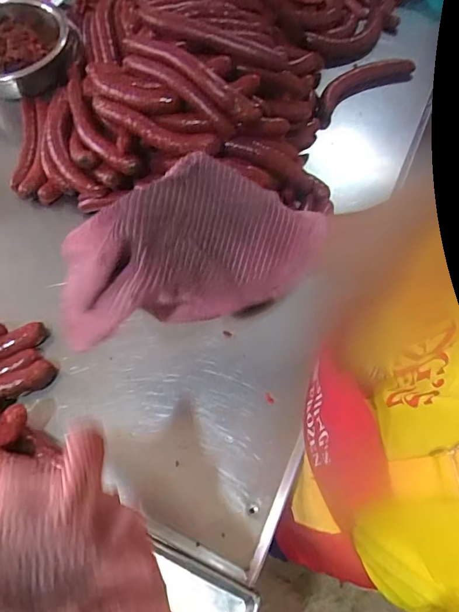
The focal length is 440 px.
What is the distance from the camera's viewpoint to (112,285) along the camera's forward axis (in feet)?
1.586

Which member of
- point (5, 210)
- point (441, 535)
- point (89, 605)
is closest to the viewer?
point (441, 535)

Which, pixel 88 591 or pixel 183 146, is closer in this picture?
pixel 88 591

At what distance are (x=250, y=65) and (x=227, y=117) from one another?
0.137 meters

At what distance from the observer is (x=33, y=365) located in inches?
30.26

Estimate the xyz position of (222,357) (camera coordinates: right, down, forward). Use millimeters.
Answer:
(-13, 93, 792)

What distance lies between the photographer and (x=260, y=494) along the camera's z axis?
2.274 feet

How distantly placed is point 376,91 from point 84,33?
729 millimetres

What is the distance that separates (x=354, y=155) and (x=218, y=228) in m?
0.733

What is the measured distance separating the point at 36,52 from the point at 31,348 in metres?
0.750

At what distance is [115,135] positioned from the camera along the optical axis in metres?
0.868

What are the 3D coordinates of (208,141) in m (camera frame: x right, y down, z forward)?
(-0.038, -0.299, 0.801)

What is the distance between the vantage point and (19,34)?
41.75 inches

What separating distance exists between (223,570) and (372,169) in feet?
3.114

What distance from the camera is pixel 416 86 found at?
1.094 metres

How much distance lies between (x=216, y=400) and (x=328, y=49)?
36.93 inches

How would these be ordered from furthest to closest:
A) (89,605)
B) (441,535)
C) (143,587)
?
(143,587) → (89,605) → (441,535)

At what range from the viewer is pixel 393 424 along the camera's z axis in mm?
336

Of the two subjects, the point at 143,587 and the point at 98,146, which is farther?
the point at 98,146

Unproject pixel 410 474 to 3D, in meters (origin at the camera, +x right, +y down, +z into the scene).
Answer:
(0.122, 0.114, 0.297)

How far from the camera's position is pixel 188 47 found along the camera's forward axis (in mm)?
791

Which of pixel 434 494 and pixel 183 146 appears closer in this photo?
pixel 434 494

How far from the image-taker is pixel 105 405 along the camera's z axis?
76.7 centimetres
